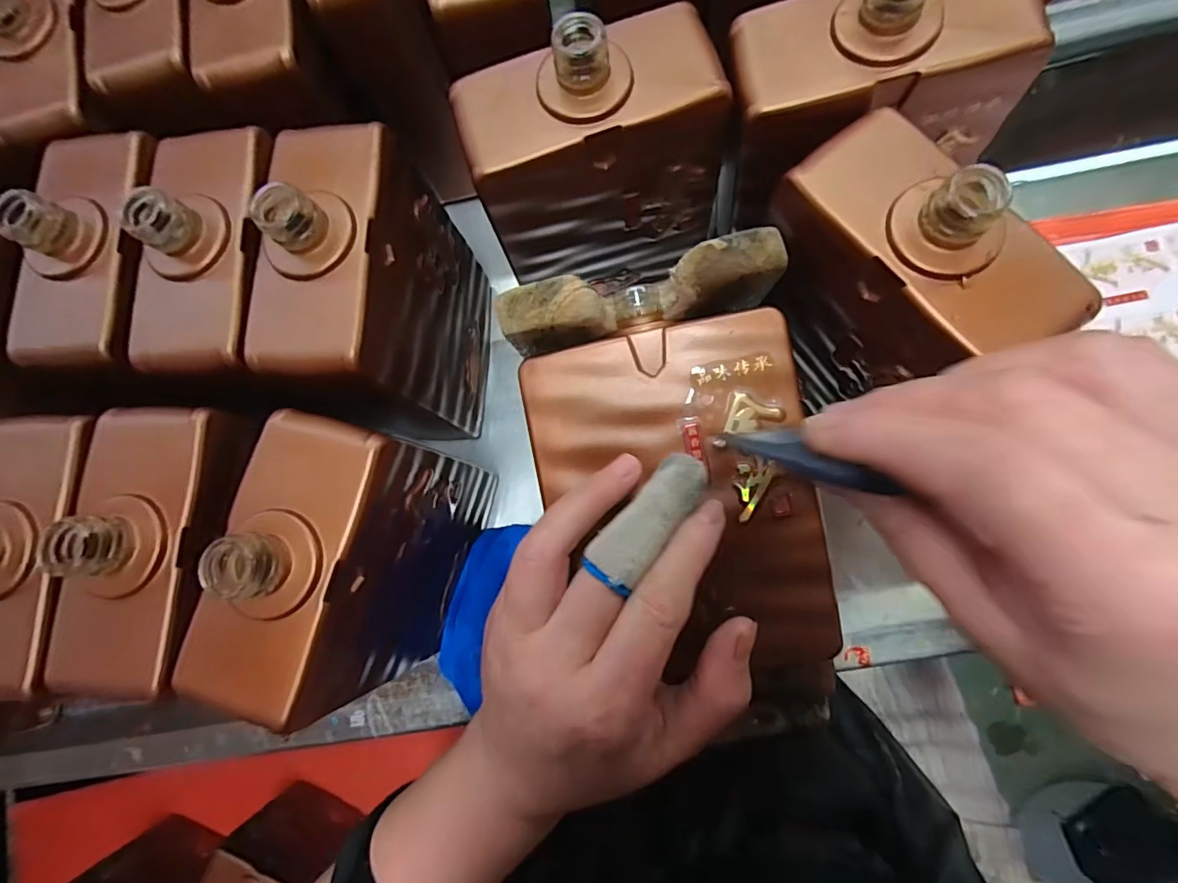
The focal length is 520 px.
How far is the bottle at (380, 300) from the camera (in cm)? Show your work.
Opposite edges: (378, 124), (378, 430)
True span ≈ 15.6 cm
Span in pixels = 430 − 124 = 306 px
Distance = focal length × true span / span in pixels = 520 × 15.6 / 306 = 26.5 cm
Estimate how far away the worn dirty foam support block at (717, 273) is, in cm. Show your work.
Opposite edges: (663, 288), (788, 260)
True span ≈ 5.5 cm
Span in pixels = √((788 − 663)² + (288 − 260)²) = 128 px
Distance = focal length × true span / span in pixels = 520 × 5.5 / 128 = 22.3 cm
